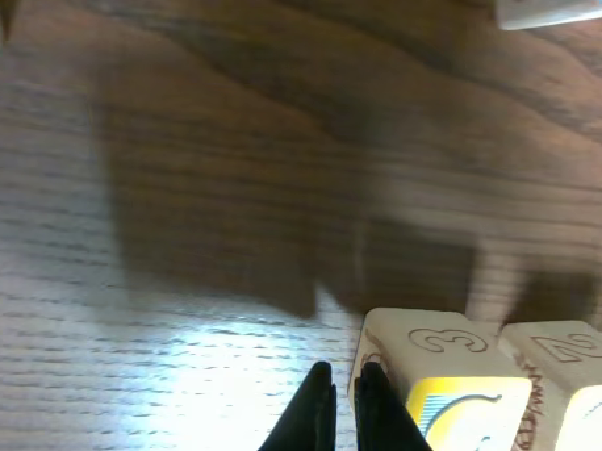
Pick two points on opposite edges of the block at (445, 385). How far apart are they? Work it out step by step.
True span ≈ 4.1 cm
Opposite edges: (362, 337), (516, 427)
Span in the image = √((516 - 362)² + (427 - 337)²) = 178 px
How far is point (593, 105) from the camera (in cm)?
10.9
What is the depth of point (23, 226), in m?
0.086
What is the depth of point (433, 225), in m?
0.109
